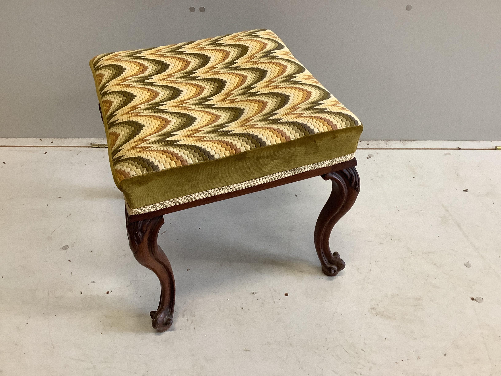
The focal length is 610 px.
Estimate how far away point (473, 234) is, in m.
1.579
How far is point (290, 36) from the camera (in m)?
1.699
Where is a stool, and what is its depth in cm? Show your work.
Position in the image: (220, 137)
Edge pixels: (107, 137), (358, 137)
Span in pixels = 358 - 107 = 251 px
Physical span ≈ 51.9 cm
Depth = focal length * physical span / span in pixels = 610 * 51.9 / 251 = 126.1 cm
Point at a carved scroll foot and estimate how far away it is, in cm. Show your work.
Position in the image: (155, 264)
Edge pixels: (141, 220), (169, 326)
Span in pixels = sqrt((169 - 141)^2 + (326 - 220)^2) = 110 px
Physical span ≈ 22.9 cm
Depth = focal length * physical span / span in pixels = 610 * 22.9 / 110 = 127.0 cm
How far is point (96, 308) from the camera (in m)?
1.423
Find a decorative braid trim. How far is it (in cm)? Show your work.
Position in the image: (235, 187)
Edge pixels: (129, 213), (354, 157)
Span in pixels = sqrt((354 - 129)^2 + (213 - 157)^2) = 232 px
Physical span ≈ 47.0 cm
Depth = focal length * physical span / span in pixels = 610 * 47.0 / 232 = 123.6 cm
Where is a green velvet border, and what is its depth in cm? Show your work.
Position in the image: (231, 165)
Edge pixels: (115, 183), (355, 147)
Span in pixels = sqrt((355 - 115)^2 + (183 - 147)^2) = 243 px
Physical span ≈ 48.1 cm
Depth = focal length * physical span / span in pixels = 610 * 48.1 / 243 = 120.7 cm
